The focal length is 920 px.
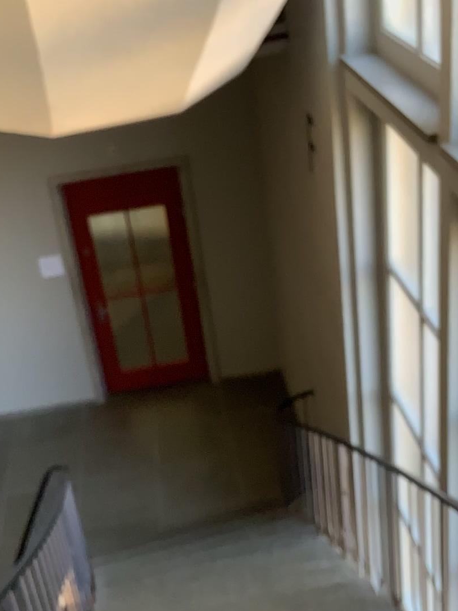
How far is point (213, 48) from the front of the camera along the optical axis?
176 inches

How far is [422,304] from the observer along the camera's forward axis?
4.55 m

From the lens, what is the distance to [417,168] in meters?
4.48

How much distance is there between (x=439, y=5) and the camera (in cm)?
329

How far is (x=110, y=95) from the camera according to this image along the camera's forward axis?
15.8 ft

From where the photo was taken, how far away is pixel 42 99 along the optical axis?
15.3 ft

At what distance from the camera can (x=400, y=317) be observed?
195 inches

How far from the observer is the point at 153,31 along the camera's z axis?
3.91 m
